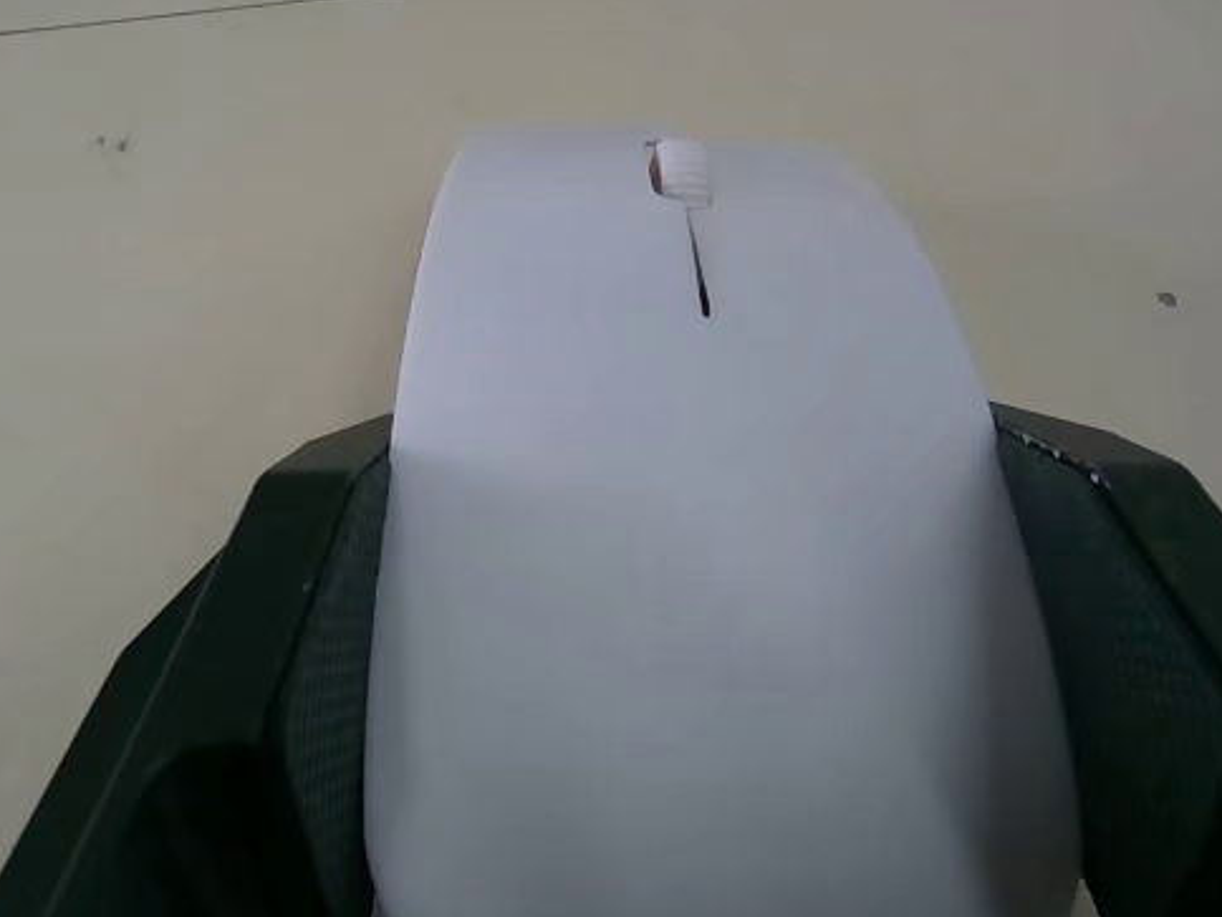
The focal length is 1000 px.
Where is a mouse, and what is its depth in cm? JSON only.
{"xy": [713, 693], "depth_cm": 7.4}
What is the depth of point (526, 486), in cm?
8.4
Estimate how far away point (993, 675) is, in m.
0.077
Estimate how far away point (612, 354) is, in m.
0.096
